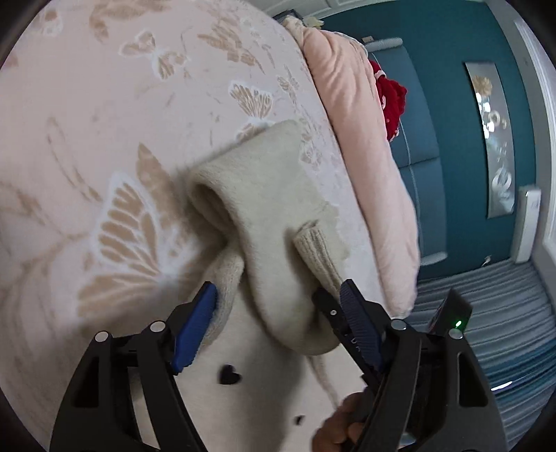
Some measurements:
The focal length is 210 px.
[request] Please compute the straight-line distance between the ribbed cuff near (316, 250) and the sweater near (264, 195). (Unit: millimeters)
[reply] 81
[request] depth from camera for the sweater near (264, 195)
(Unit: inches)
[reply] 7
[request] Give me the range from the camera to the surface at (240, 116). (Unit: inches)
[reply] 8
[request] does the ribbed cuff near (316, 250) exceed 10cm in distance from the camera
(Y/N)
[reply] Y.
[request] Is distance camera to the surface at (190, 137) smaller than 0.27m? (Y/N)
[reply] Y.
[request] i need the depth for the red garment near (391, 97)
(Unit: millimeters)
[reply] 803
